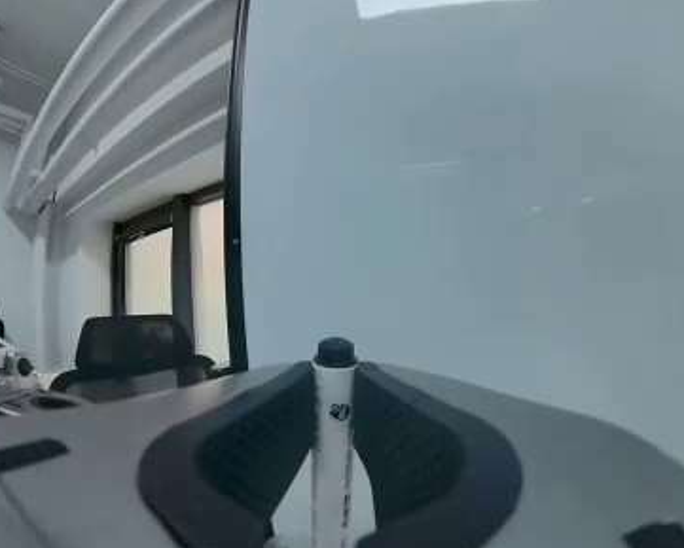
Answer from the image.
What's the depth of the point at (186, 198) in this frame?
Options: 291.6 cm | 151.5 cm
151.5 cm
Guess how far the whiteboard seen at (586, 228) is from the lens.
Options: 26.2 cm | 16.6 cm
16.6 cm
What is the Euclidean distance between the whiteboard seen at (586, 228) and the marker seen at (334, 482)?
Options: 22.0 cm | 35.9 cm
22.0 cm
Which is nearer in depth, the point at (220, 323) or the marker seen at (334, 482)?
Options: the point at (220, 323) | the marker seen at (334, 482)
the marker seen at (334, 482)
